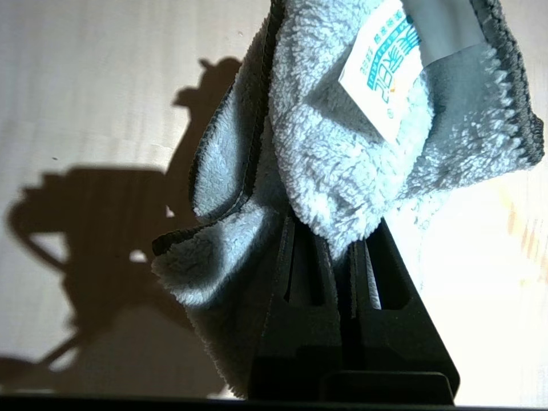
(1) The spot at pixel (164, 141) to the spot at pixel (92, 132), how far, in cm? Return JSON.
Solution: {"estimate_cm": 3.8}
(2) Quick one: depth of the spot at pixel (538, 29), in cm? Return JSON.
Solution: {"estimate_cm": 30.0}
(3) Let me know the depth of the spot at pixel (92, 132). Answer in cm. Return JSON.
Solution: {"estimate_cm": 21.3}
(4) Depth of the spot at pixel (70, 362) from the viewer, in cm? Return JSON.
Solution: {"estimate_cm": 21.3}
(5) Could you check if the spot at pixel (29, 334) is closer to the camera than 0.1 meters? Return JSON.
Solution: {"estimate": false}
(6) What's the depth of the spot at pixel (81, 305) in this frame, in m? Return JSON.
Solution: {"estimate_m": 0.214}
